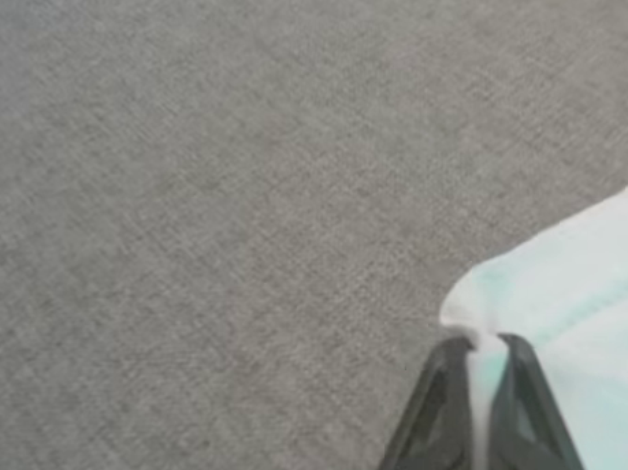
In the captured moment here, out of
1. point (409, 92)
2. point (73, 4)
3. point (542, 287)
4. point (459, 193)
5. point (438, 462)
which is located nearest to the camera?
point (438, 462)

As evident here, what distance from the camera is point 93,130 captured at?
0.156 metres

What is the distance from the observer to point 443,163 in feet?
0.423

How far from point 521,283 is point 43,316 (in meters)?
0.080

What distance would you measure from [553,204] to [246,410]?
6.3 cm

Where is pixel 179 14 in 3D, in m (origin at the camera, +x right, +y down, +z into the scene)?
(-0.031, -0.053, 0.181)

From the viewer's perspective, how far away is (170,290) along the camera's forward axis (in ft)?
0.401

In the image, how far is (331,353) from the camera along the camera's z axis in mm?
106

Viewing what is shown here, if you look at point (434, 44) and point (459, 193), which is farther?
point (434, 44)

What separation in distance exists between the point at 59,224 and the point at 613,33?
0.403ft

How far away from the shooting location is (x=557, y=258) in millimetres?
106

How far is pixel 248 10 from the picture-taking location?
0.178m

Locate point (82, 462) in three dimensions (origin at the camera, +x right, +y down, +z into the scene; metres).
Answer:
(-0.033, 0.033, 0.105)

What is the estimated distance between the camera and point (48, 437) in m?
0.109

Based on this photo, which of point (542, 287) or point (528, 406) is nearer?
point (528, 406)

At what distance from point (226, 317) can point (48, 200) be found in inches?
1.95

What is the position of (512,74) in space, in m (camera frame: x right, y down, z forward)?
(0.042, -0.035, 0.144)

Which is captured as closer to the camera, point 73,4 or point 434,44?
point 434,44

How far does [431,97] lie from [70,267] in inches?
2.98

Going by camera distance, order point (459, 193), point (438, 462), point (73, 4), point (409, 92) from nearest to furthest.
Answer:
point (438, 462)
point (459, 193)
point (409, 92)
point (73, 4)

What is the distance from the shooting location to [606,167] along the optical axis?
12.0 centimetres

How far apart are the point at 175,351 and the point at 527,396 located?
0.191 ft

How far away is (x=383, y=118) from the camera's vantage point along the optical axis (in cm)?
14.1
